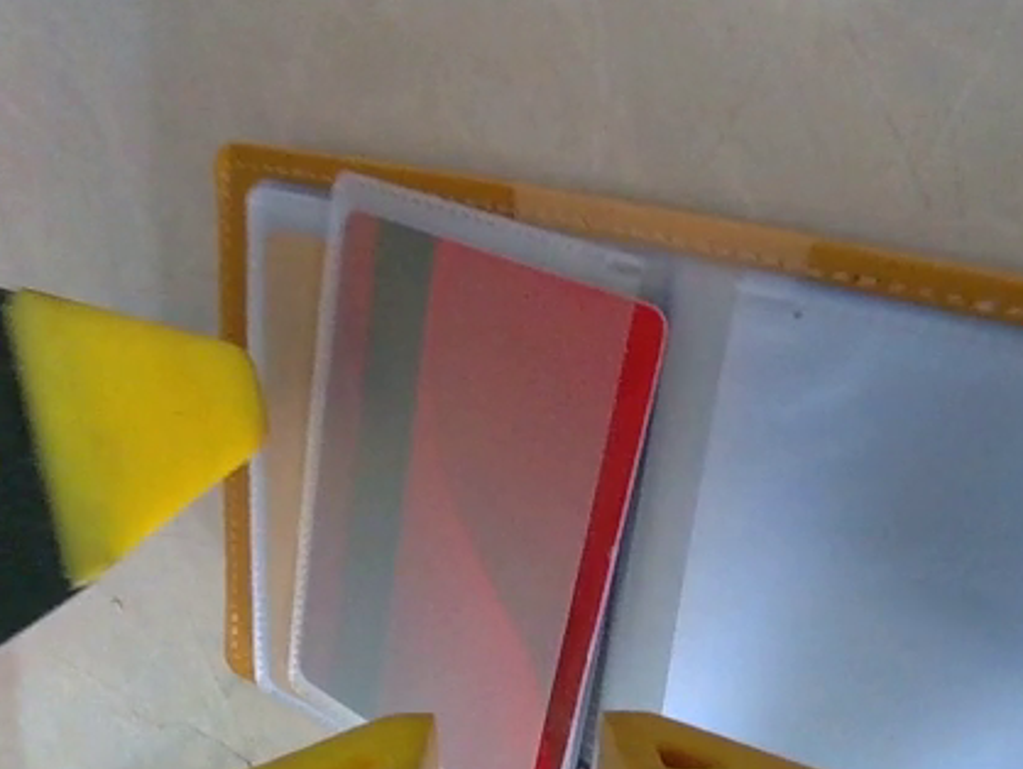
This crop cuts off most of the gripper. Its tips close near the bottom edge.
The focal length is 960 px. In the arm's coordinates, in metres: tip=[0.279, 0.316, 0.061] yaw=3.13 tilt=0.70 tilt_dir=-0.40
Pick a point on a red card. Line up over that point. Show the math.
Red card: at (488, 498)
Going straight down, the gripper lands at: (704, 622)
Offset right in the image ≈ -0.034 m
Offset up in the image ≈ 0.011 m
Image right, in the arm's axes = (cos(yaw), sin(yaw)) = (cos(3.13), sin(3.13)) = (-1.000, 0.012)
Image up, in the arm's axes = (-sin(yaw), cos(yaw)) = (-0.012, -1.000)
Move = offset right × image right + offset up × image up = -0.034 × (-1.000, 0.012) + 0.011 × (-0.012, -1.000) = (0.034, -0.011) m
Target = tip + move = (0.279, 0.316) + (0.034, -0.011) = (0.313, 0.305) m
Distance to move = √(0.034² + (-0.011)²) = 0.036 m
Lined up already (within 0.02 m)? 0.036 ≥ 0.02, so no
